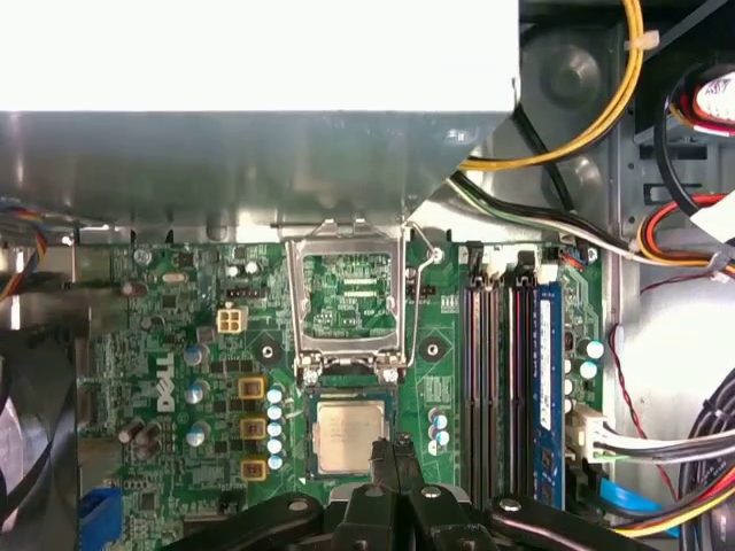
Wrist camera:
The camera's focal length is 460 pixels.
Of the spot at <99, 373> and the spot at <157, 192>, which sits deeper in the scene?

the spot at <99, 373>

Compute the depth of the spot at <682, 509> in camera coordinates. [m]

roughly 0.162 m

the depth at the spot at <287, 261>? [m]

roughly 0.188 m

How far off is the spot at <667, 258> from whoever took this picture? [m]

roughly 0.191 m

The spot at <623, 480> is how far from the camera? [m]

roughly 0.226 m

What's the range from the camera to the spot at <296, 169>? [m]

roughly 0.103 m

